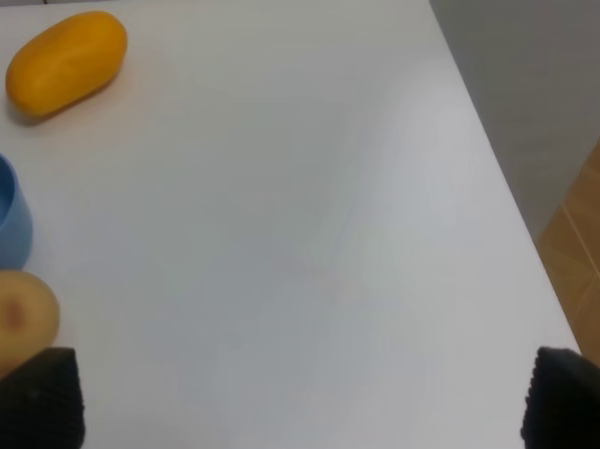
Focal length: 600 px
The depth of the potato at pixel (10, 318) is 35.0cm.
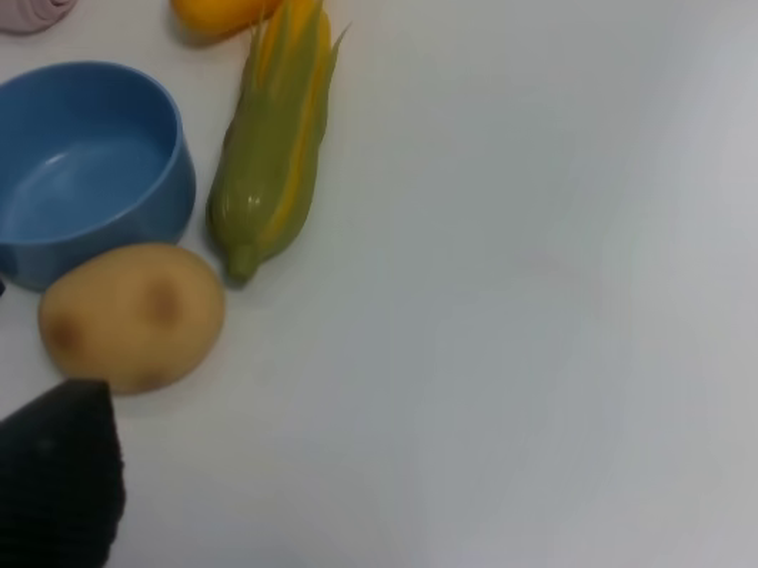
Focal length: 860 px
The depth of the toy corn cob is 43.4cm.
